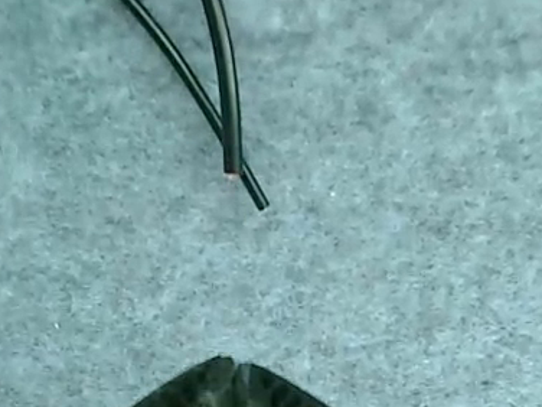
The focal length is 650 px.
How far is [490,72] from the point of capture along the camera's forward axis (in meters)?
0.160

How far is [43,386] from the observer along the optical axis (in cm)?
19.7

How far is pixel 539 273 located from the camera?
7.02 inches

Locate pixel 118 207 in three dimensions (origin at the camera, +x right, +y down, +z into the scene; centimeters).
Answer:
(-4.0, 0.1, 17.5)

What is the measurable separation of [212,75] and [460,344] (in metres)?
0.104

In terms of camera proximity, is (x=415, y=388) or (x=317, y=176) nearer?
(x=317, y=176)

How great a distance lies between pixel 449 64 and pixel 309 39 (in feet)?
0.112

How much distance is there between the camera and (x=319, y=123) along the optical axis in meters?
0.165

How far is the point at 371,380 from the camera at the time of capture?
0.193m

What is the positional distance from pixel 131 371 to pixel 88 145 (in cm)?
7.0

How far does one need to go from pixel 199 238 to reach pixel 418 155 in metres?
0.062

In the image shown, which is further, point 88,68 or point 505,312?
point 505,312

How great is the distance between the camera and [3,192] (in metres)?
0.174

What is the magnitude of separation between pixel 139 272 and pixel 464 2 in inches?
4.26

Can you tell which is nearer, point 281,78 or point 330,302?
point 281,78

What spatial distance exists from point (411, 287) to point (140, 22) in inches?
3.90

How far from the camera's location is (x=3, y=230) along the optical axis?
0.178m

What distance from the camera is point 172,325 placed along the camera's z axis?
0.616 feet

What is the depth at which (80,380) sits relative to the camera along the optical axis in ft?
0.644

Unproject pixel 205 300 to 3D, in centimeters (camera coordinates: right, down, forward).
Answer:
(-1.9, 2.8, 18.4)

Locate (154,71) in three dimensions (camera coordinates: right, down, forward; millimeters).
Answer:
(-28, -32, 162)
